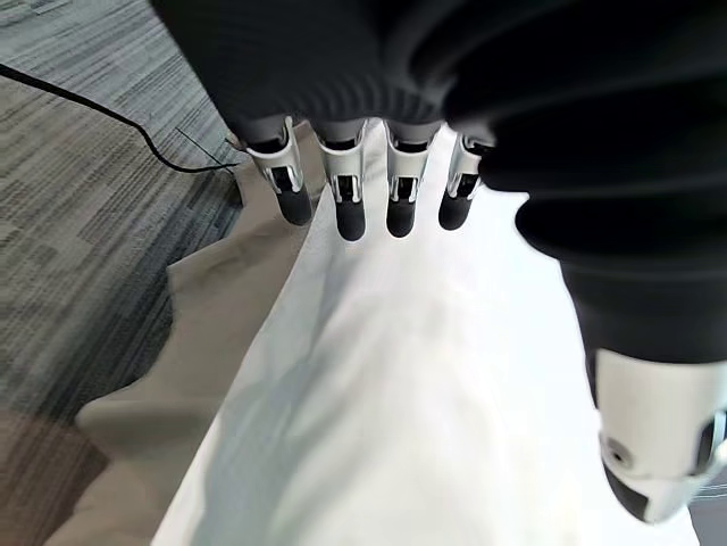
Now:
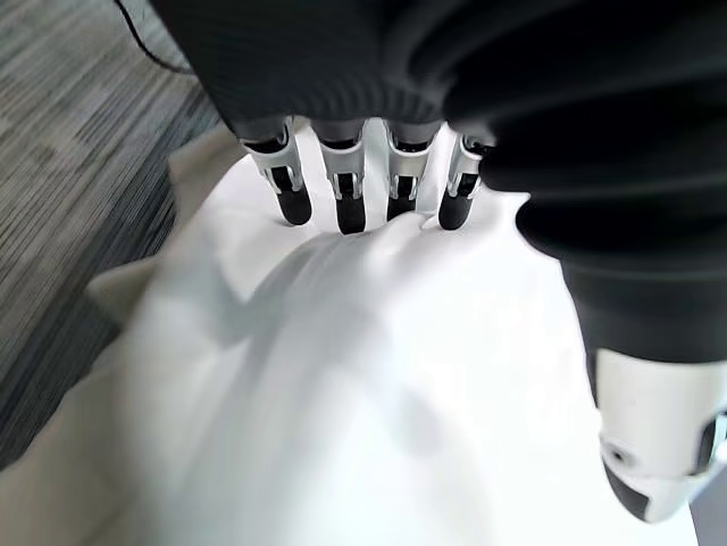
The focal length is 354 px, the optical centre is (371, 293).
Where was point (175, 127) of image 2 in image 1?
[177, 218]
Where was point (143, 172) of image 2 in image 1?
[143, 263]
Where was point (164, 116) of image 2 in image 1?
[166, 208]
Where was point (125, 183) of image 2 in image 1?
[124, 276]
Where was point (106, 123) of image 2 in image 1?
[109, 219]
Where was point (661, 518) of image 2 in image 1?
on the gripper
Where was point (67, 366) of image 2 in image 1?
[52, 475]
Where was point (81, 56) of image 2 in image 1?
[89, 157]
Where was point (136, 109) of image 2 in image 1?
[140, 204]
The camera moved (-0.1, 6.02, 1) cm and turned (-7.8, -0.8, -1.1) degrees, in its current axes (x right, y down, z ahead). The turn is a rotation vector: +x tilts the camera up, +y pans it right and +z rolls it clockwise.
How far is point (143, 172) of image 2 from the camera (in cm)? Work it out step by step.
Match in image 1: (143, 263)
Lens distortion: small
Without the rotation = (143, 263) rotated by (7.8, 0.8, 1.1) degrees = (146, 210)
Parallax in y = 210 - 172 = 38 px
Pixels from centre = 210 - 293 = -83 px
Depth = (focal length * move down - pixels from centre * move ahead) / parallax = (354 * 6.02 - (-83) * 1) / 38 = (2131.08 - (-83)) / 38 = 2214.08 / 38 = 58.3 cm
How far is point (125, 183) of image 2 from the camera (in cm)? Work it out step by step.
Match in image 1: (124, 276)
Lens distortion: small
Without the rotation = (124, 276) rotated by (7.8, 0.8, 1.1) degrees = (128, 223)
Parallax in y = 223 - 183 = 40 px
Pixels from centre = 223 - 293 = -70 px
Depth = (focal length * move down - pixels from centre * move ahead) / parallax = (354 * 6.02 - (-70) * 1) / 40 = (2131.08 - (-70)) / 40 = 2201.08 / 40 = 55.0 cm
